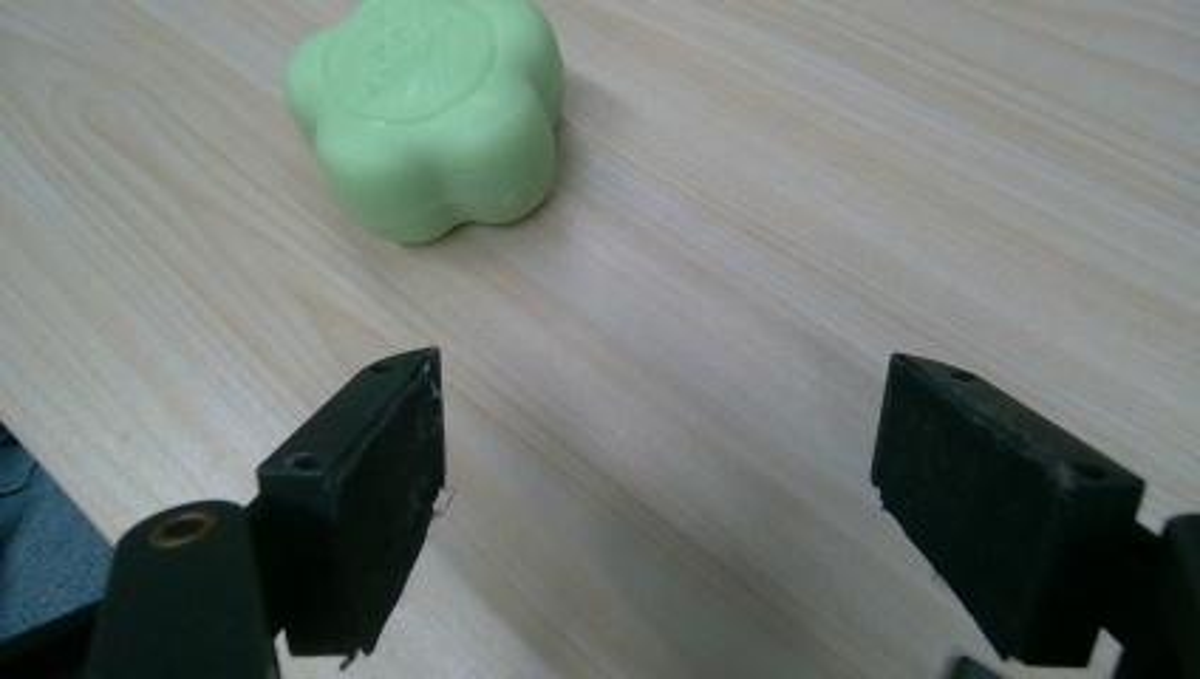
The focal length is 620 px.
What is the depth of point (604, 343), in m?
0.146
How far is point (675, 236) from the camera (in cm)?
15.6
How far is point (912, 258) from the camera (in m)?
0.149
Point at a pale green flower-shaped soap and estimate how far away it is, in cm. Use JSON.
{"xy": [423, 89], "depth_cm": 13.3}
